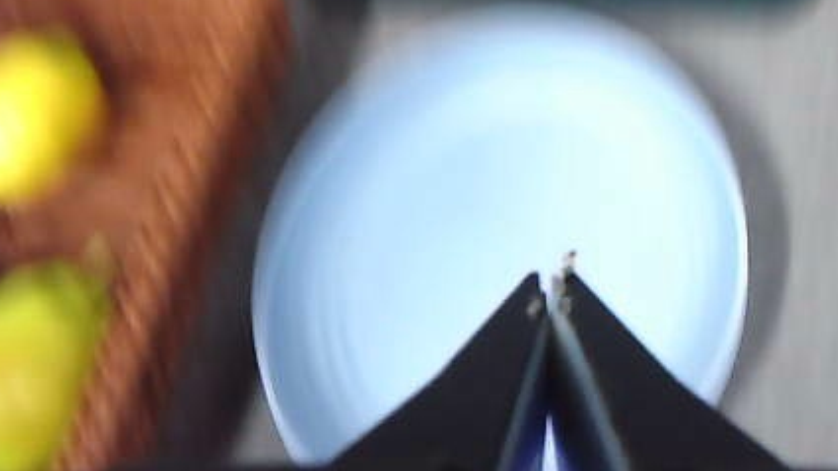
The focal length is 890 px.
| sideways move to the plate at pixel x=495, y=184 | 24 millimeters to the left |
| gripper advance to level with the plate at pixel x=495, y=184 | 240 millimeters |
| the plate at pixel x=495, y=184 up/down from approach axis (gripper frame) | 90 millimeters down |
